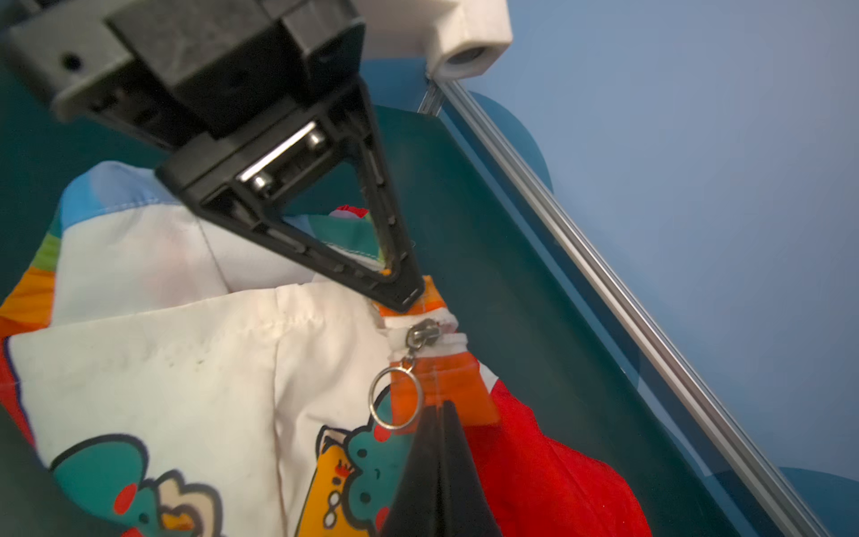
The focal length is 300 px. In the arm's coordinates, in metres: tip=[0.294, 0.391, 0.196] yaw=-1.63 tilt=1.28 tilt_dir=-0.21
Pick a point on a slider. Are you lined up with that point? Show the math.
Slider: pixel (423, 334)
Where the gripper would land, going straight down: (308, 506)
Error right in the picture ≈ 0.000 m
Error up in the picture ≈ 0.034 m
Picture right, in the arm's axes = (cos(yaw), sin(yaw)) = (cos(-1.63), sin(-1.63)) = (-0.059, -0.998)
Picture up, in the arm's axes = (-sin(yaw), cos(yaw)) = (0.998, -0.059)
Move = error right · picture right + error up · picture up = 0.000 · (-0.059, -0.998) + 0.034 · (0.998, -0.059) = (0.034, -0.002) m
Goal = tip + move = (0.294, 0.391) + (0.034, -0.002) = (0.328, 0.389) m
Distance to move = √(0.034² + (-0.002)²) = 0.034 m
Lined up (within 0.02 m)? 0.034 ≥ 0.02, so no
